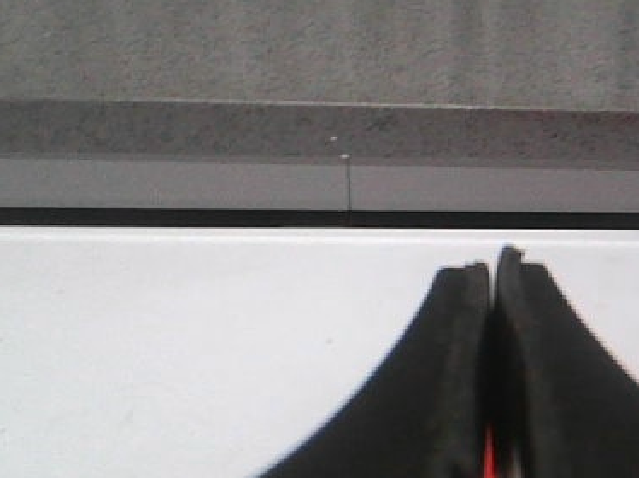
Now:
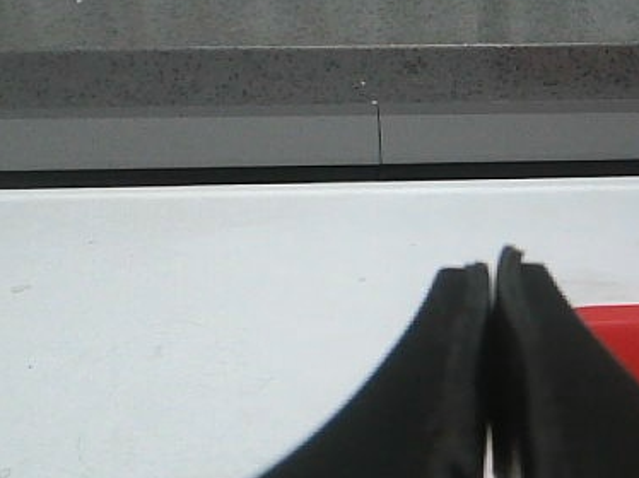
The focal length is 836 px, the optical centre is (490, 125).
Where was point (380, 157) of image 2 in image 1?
[348, 204]
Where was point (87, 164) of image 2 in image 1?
[55, 206]
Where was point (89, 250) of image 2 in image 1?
[57, 303]
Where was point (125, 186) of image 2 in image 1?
[93, 229]
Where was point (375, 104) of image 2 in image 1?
[345, 158]
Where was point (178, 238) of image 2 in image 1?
[146, 291]
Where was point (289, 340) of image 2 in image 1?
[255, 413]
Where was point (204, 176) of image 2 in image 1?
[172, 220]
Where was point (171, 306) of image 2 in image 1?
[139, 371]
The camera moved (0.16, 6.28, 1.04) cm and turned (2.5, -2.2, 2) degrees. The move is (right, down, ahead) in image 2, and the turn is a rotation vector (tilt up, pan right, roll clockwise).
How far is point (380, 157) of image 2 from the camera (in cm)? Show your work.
Match in image 1: (348, 204)
Lens distortion: small
Without the rotation = (348, 204) rotated by (-2.5, 2.2, -2) degrees = (384, 245)
Shift in y = 245 - 157 = 88 px
Pixels from centre = 245 - 125 = 120 px
Depth = (focal length * move down - pixels from centre * move ahead) / shift = (836 * 6.28 - 120 * 1.04) / 88 = (5250.08 - 124.8) / 88 = 5125.28 / 88 = 58.2 cm
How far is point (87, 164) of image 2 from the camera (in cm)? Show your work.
Match in image 1: (55, 206)
Lens distortion: small
Without the rotation = (55, 206) rotated by (-2.5, 2.2, -2) degrees = (96, 256)
Shift in y = 256 - 164 = 92 px
Pixels from centre = 256 - 125 = 131 px
Depth = (focal length * move down - pixels from centre * move ahead) / shift = (836 * 6.28 - 131 * 1.04) / 92 = (5250.08 - 136.24) / 92 = 5113.84 / 92 = 55.6 cm
